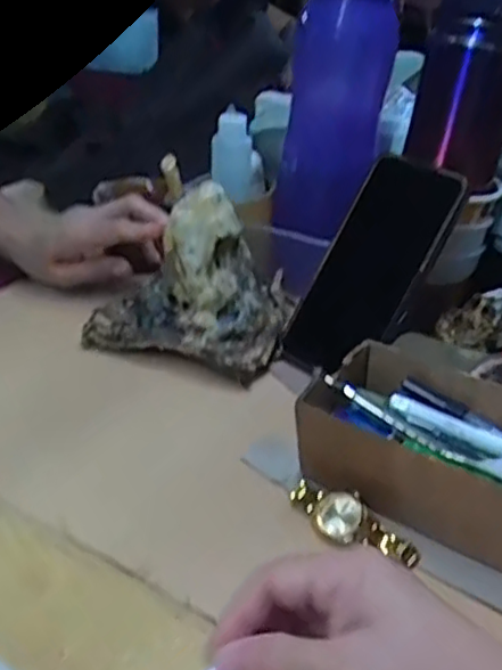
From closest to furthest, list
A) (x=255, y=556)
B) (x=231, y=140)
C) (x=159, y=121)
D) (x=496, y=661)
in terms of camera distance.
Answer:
(x=496, y=661), (x=255, y=556), (x=231, y=140), (x=159, y=121)

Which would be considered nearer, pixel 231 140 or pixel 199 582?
pixel 199 582

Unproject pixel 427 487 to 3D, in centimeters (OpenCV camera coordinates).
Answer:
(9.3, 8.0, 39.7)

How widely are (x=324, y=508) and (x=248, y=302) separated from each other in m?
0.207

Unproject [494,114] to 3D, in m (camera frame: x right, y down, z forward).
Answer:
(0.177, -0.160, 0.565)

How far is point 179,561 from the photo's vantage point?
566 millimetres

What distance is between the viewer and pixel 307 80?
592 mm

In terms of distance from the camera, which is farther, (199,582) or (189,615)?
(199,582)

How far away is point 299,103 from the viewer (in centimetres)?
60.6

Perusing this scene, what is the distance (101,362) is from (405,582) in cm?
37.1

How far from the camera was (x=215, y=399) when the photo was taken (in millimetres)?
571

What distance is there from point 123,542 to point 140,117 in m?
0.492

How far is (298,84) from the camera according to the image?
0.604 metres

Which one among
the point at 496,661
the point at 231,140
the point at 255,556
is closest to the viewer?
the point at 496,661

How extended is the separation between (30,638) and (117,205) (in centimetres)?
35.8

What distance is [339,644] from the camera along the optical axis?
254 millimetres

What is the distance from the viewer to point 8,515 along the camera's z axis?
1.364 feet

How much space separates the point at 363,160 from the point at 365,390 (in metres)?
0.199

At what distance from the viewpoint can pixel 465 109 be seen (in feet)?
1.832

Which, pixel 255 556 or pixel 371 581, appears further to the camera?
pixel 255 556

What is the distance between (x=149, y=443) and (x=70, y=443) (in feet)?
0.197

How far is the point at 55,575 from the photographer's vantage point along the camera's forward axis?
38.3cm

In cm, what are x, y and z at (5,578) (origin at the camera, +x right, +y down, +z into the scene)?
(-12.2, 12.0, 37.8)
